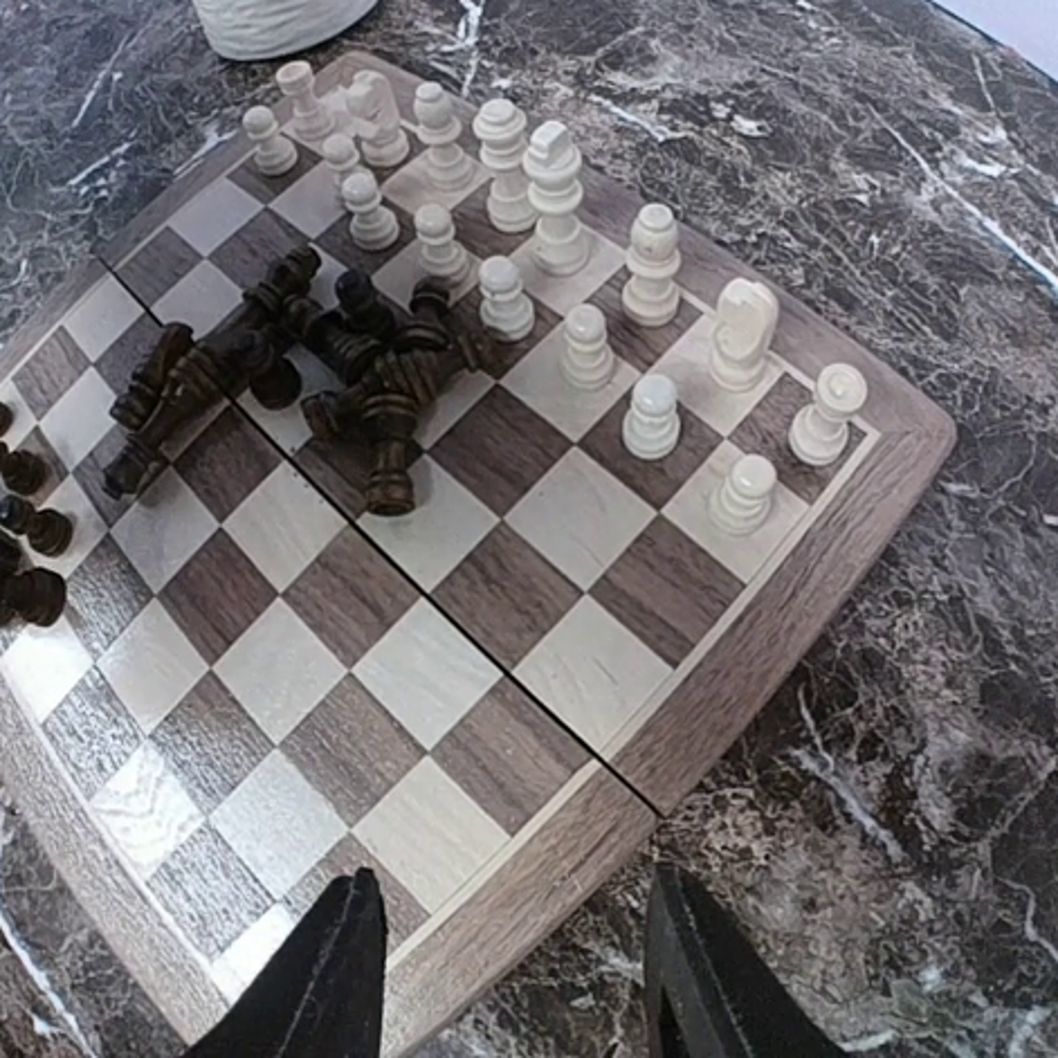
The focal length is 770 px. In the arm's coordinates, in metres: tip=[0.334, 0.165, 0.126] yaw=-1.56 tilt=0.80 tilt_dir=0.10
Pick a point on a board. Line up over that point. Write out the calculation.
Board: at (290, 688)
Where the gripper would land: (549, 857)
Offset right in the image ≈ -0.071 m
Offset up in the image ≈ 0.043 m
Image right, in the arm's axes = (cos(yaw), sin(yaw)) = (cos(-1.56), sin(-1.56)) = (0.011, -1.000)
Image up, in the arm's axes = (-sin(yaw), cos(yaw)) = (1.000, 0.011)
Move = offset right · image right + offset up · image up = -0.071 · (0.011, -1.000) + 0.043 · (1.000, 0.011) = (0.042, 0.071) m
New position = tip + move = (0.334, 0.165) + (0.042, 0.071) = (0.376, 0.236) m
Length of the move = √(0.042² + 0.071²) = 0.082 m
Lined up before the move (within 0.02 m)? 0.082 ≥ 0.02, so no
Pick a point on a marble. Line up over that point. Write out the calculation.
Marble: at (973, 832)
Where the gripper would land: (549, 857)
Offset right in the image ≈ 0.125 m
Offset up in the image ≈ -0.005 m (measured in the arm's xy plane; from this camera angle, the point appears above the landing spot)
Image right, in the arm's axes = (cos(yaw), sin(yaw)) = (cos(-1.56), sin(-1.56)) = (0.011, -1.000)
Image up, in the arm's axes = (-sin(yaw), cos(yaw)) = (1.000, 0.011)
Move = offset right · image right + offset up · image up = 0.125 · (0.011, -1.000) + (-0.005) · (1.000, 0.011) = (-0.004, -0.125) m
New position = tip + move = (0.334, 0.165) + (-0.004, -0.125) = (0.330, 0.040) m
Length of the move = √((-0.004)² + (-0.125)²) = 0.125 m
Lined up before the move (within 0.02 m)? 0.125 ≥ 0.02, so no
